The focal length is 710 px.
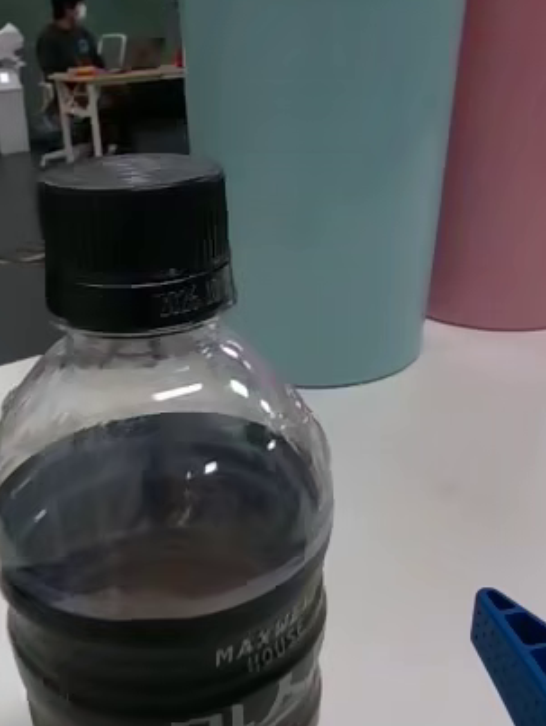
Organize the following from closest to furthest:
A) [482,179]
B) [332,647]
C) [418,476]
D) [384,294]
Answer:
[332,647], [418,476], [384,294], [482,179]

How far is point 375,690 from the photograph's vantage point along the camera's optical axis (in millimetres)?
228

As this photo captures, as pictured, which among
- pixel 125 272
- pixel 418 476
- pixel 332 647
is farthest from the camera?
pixel 418 476

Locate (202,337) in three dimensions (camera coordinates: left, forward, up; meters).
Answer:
(0.011, 0.114, 0.004)

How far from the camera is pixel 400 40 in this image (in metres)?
0.36

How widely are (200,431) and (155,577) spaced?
0.96 inches

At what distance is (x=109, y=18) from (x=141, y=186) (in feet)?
23.57

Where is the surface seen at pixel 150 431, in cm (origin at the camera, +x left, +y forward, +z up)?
(1.9, 11.0, -1.1)

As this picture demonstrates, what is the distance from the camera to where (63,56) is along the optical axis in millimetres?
4649

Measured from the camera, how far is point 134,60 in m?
4.81

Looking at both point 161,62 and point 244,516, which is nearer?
point 244,516

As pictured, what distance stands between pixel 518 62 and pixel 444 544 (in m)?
0.30

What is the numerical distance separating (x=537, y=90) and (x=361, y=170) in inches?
5.52

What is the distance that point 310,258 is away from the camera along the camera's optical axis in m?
0.40

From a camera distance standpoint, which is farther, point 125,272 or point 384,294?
point 384,294

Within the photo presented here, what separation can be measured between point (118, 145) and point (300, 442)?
535.0 cm

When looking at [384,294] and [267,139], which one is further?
[384,294]

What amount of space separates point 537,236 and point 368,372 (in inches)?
5.91

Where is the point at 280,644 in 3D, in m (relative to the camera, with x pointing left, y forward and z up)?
(-0.001, 0.126, -0.051)

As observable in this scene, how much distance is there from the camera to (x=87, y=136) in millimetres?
5052

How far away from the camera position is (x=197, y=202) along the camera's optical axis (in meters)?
0.11

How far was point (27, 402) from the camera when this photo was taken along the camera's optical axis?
11.9 centimetres

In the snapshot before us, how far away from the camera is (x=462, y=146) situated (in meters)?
0.47
